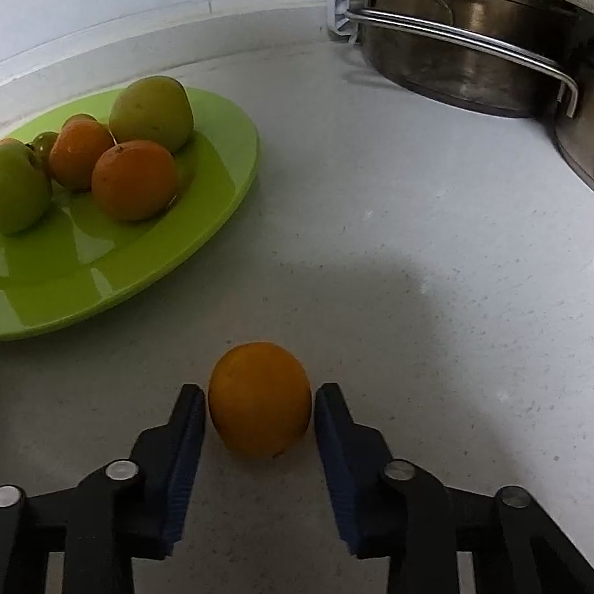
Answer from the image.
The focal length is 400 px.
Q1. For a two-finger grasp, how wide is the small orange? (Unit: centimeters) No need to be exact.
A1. 3 centimetres or so.

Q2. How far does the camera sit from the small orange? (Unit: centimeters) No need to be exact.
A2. About 11 centimetres.

